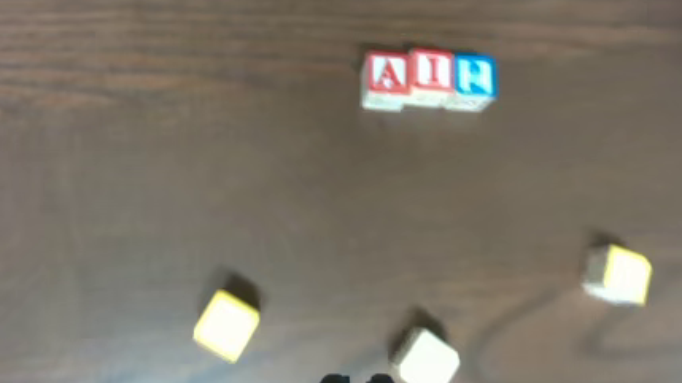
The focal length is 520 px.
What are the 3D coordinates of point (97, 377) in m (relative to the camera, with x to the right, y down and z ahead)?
(-0.153, 0.117, 0.321)

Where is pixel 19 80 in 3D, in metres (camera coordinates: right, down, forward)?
(-0.215, -0.074, 0.353)

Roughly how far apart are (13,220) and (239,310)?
16.0 centimetres

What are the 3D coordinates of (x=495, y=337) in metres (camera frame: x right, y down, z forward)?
(0.110, 0.104, 0.360)

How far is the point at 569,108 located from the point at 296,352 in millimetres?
280

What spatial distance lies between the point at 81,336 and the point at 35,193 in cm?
9.8

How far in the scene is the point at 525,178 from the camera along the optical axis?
0.39m

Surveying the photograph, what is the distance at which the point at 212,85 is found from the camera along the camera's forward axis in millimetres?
370

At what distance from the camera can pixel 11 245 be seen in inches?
13.00

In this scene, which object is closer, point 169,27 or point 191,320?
point 191,320

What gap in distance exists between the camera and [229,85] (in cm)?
37.2

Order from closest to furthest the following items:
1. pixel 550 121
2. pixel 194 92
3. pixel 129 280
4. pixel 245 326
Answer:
1. pixel 245 326
2. pixel 129 280
3. pixel 194 92
4. pixel 550 121

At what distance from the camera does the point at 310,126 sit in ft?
1.23

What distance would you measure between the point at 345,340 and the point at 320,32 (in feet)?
0.74

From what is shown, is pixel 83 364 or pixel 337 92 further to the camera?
pixel 337 92

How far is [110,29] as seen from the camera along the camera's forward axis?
369 mm

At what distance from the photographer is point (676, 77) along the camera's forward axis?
1.398 feet

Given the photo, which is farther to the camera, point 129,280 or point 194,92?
point 194,92

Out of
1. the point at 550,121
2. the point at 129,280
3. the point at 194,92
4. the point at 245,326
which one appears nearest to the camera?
the point at 245,326

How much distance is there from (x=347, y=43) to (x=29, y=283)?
0.27 metres

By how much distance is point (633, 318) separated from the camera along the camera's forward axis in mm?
377

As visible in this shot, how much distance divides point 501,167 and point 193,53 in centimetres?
24.0

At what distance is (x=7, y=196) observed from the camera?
336mm
